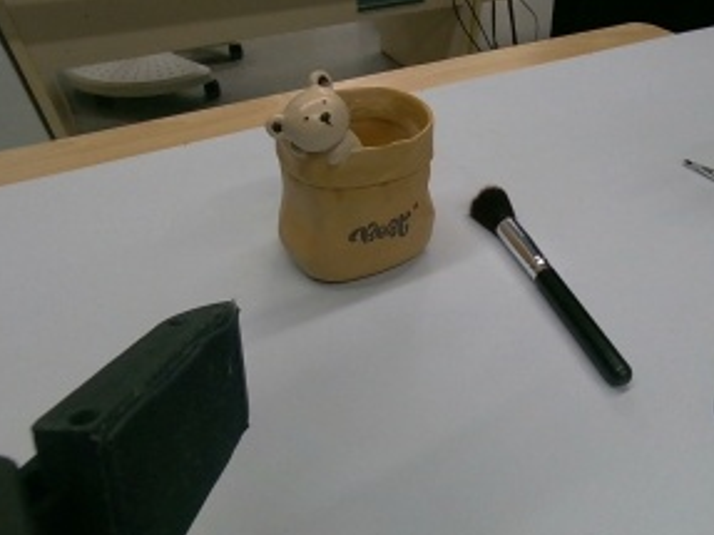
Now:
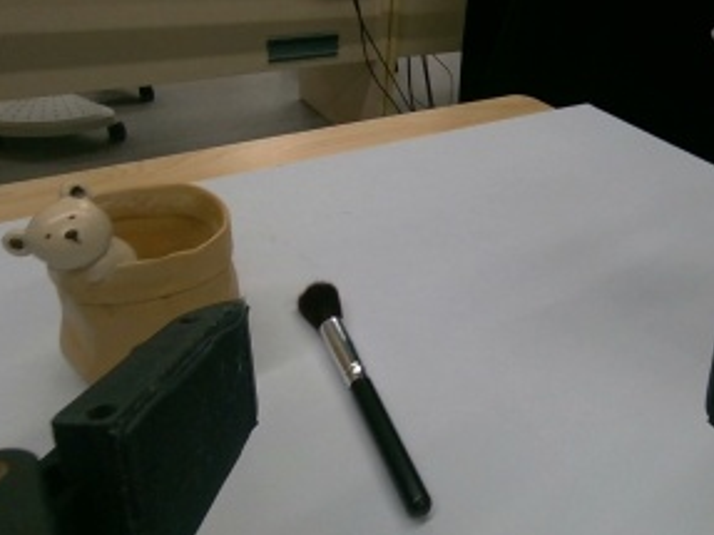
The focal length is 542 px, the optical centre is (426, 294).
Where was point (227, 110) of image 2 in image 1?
[312, 65]
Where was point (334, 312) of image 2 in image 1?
[508, 213]
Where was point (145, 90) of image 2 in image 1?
[234, 48]
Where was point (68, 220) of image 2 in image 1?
[321, 104]
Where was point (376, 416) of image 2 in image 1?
[568, 300]
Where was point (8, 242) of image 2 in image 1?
[271, 126]
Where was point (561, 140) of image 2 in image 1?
[694, 62]
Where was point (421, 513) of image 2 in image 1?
[622, 383]
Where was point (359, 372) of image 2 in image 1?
[543, 263]
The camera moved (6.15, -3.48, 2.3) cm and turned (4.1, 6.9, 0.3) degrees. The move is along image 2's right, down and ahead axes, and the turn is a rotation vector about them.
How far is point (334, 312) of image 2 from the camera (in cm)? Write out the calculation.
In image 1: (508, 213)
Lens distortion: small
With the camera's turn undone = (508, 213) rotated by (-4.1, -6.9, -0.3) degrees = (441, 253)
Parallax in x = 441 - 334 = 107 px
Pixels from centre = 441 - 426 = 15 px
Depth = (focal length · move right - pixels from centre · move ahead) / parallax = (542 · 6.15 - 15 · 2.3) / 107 = (3333.3 - 34.5) / 107 = 3298.8 / 107 = 30.8 cm
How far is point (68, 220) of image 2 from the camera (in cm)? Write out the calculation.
In image 1: (321, 104)
Lens distortion: small
With the camera's turn undone = (321, 104) rotated by (-4.1, -6.9, -0.3) degrees = (254, 142)
Parallax in x = 254 - 68 = 186 px
Pixels from centre = 254 - 426 = -172 px
Depth = (focal length · move right - pixels from centre · move ahead) / parallax = (542 · 6.15 - (-172) · 2.3) / 186 = (3333.3 - (-395.6)) / 186 = 3728.9 / 186 = 20.0 cm
